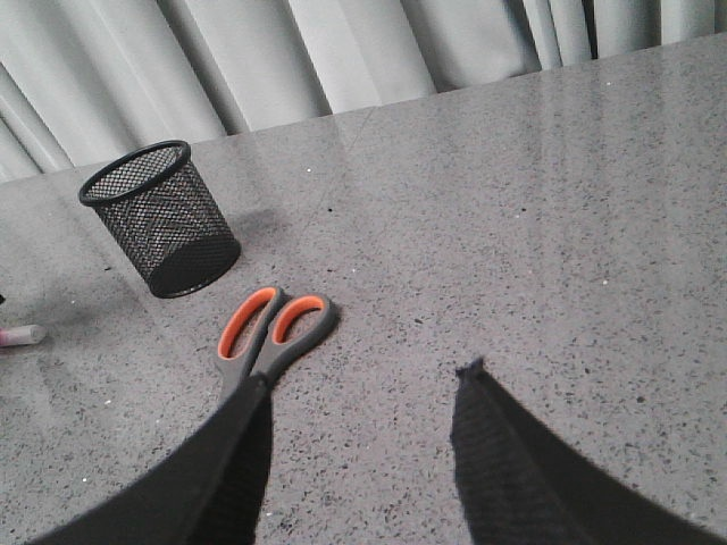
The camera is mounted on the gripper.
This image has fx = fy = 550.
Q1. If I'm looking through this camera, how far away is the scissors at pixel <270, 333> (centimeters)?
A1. 35.2 cm

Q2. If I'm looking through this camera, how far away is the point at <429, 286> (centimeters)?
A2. 35.7 cm

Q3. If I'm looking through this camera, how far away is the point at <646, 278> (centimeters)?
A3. 30.4 cm

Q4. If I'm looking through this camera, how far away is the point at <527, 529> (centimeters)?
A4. 7.2 cm

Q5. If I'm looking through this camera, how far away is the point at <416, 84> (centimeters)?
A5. 62.8 cm

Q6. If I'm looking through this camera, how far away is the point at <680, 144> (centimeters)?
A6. 39.3 cm

